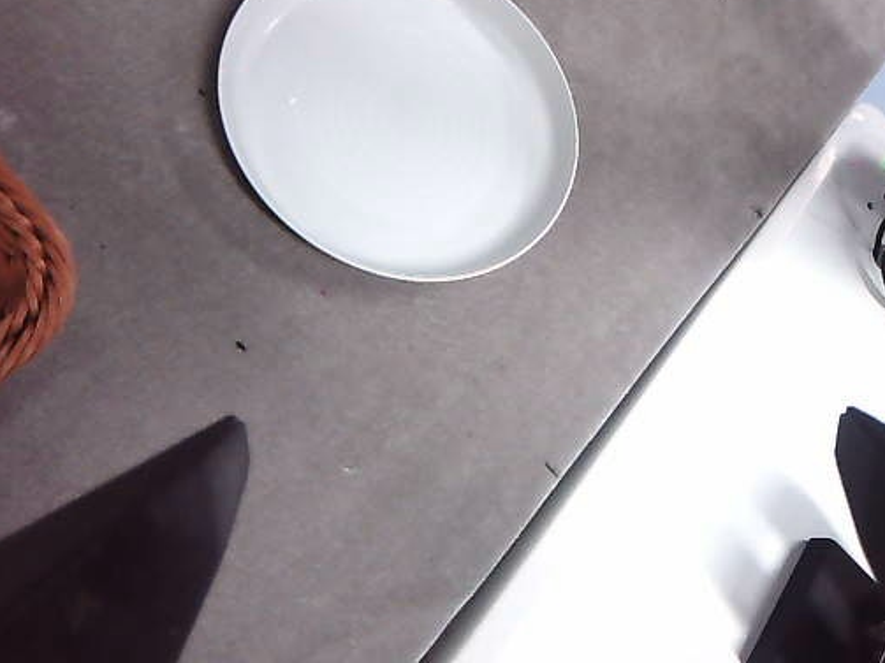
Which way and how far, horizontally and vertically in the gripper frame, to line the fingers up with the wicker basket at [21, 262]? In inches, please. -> The gripper should go 7.1 in to the left and 1.2 in down.
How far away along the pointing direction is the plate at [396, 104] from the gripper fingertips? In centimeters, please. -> I'd say 31.4 cm.
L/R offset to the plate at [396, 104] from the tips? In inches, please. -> 3.1 in to the left, more or less.
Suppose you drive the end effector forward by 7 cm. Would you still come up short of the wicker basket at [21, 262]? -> yes
